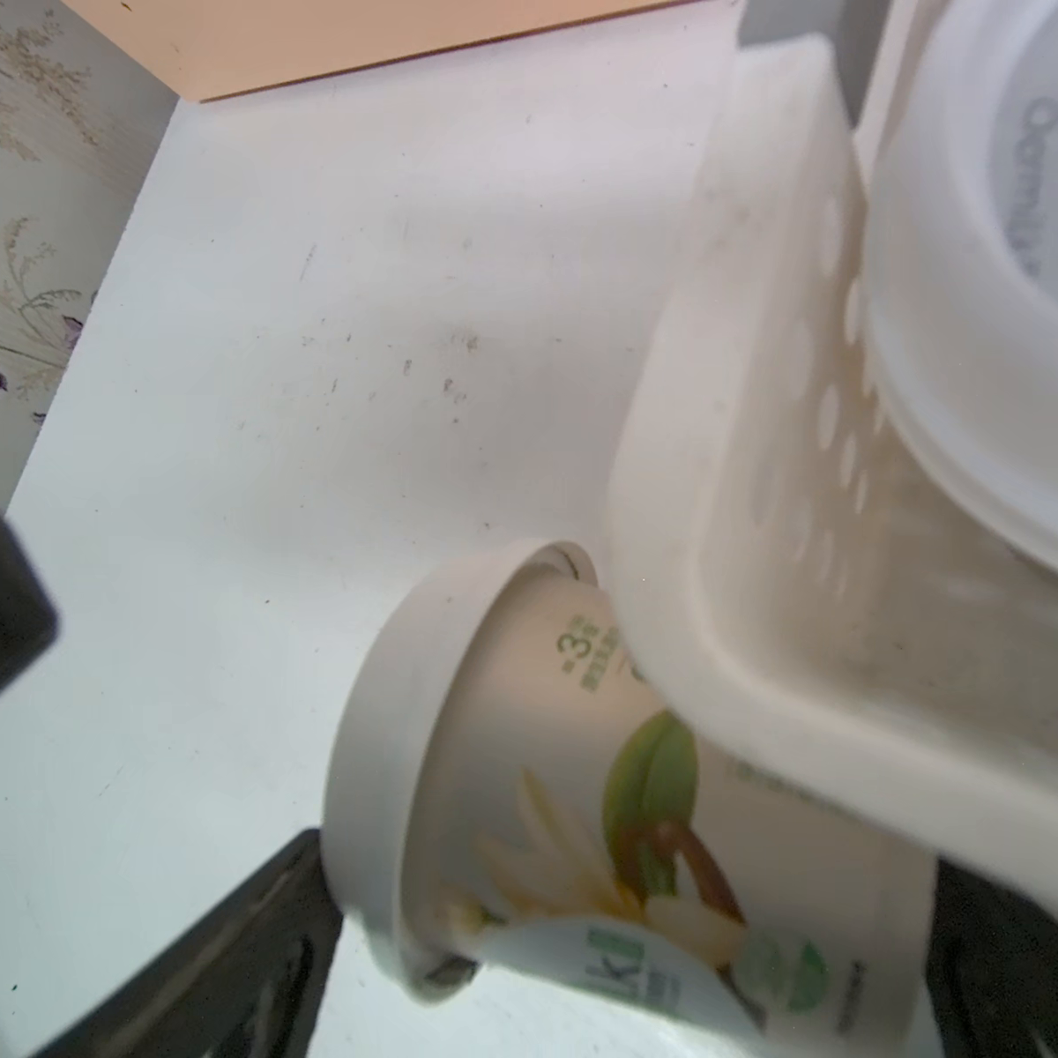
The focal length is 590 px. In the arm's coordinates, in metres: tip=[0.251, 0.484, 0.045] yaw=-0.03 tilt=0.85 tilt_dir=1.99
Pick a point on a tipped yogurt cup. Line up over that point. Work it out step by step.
Tipped yogurt cup: pixel (588, 823)
Where the gripper would land: (618, 863)
Gap right in the image ≈ 0.008 m (measured parallel to the ground, though from here the point appears left of the landing spot)
Gap up in the image ≈ 0.009 m
Image right, in the arm's axes = (cos(yaw), sin(yaw)) = (cos(-0.03), sin(-0.03)) = (1.000, -0.030)
Image up, in the arm's axes = (-sin(yaw), cos(yaw)) = (0.030, 1.000)
Move = gap right × image right + gap up × image up = 0.008 × (1.000, -0.030) + 0.009 × (0.030, 1.000) = (0.008, 0.009) m
Target = tip + move = (0.251, 0.484) + (0.008, 0.009) = (0.259, 0.493) m
Distance to move = √(0.008² + 0.009²) = 0.012 m
Lined up before moving (within 0.02 m)? 0.012 < 0.02, so yes
